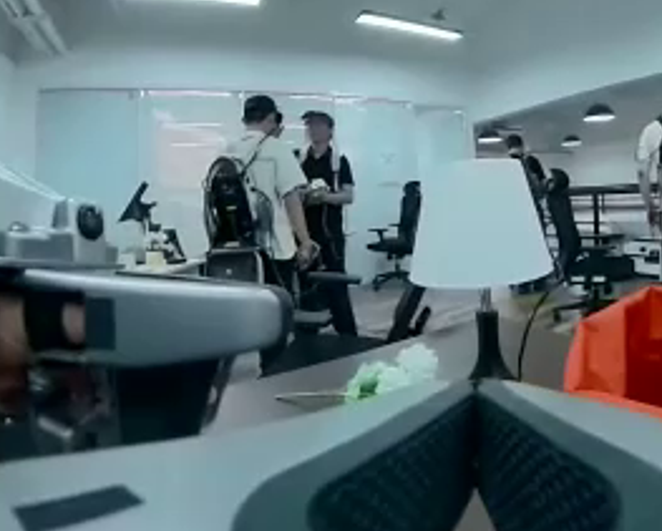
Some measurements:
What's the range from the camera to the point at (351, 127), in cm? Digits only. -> 475.9
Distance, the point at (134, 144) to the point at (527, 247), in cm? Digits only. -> 470.3
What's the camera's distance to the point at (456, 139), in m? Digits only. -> 5.119
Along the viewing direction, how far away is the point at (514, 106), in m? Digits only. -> 4.321
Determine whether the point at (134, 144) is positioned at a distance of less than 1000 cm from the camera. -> Yep
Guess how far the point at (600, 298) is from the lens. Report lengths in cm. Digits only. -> 233.7
